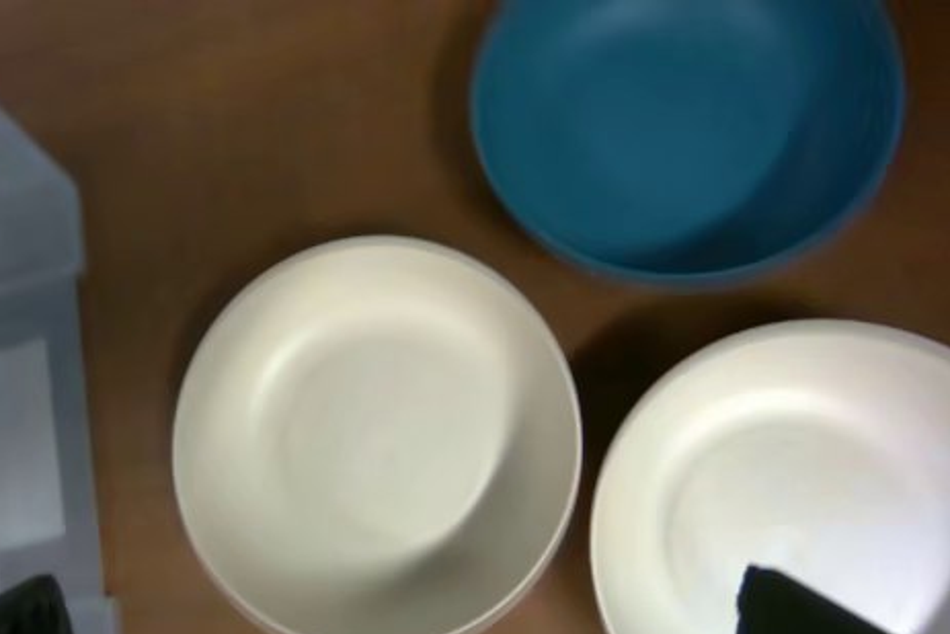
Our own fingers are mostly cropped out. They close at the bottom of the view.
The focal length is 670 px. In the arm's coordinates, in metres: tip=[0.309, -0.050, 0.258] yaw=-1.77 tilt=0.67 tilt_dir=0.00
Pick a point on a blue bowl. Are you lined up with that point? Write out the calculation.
Blue bowl: pixel (688, 122)
Spot straight below the gripper: (470, 545)
Error right in the image ≈ 0.129 m
Error up in the image ≈ 0.233 m
Image right, in the arm's axes = (cos(yaw), sin(yaw)) = (cos(-1.77), sin(-1.77)) = (-0.198, -0.980)
Image up, in the arm's axes = (-sin(yaw), cos(yaw)) = (0.980, -0.198)
Move = error right · image right + error up · image up = 0.129 · (-0.198, -0.980) + 0.233 · (0.980, -0.198) = (0.203, -0.173) m
New position = tip + move = (0.309, -0.050) + (0.203, -0.173) = (0.512, -0.223) m
Distance to move = √(0.203² + (-0.173)²) = 0.267 m
Lined up (within 0.02 m)? 0.267 ≥ 0.02, so no
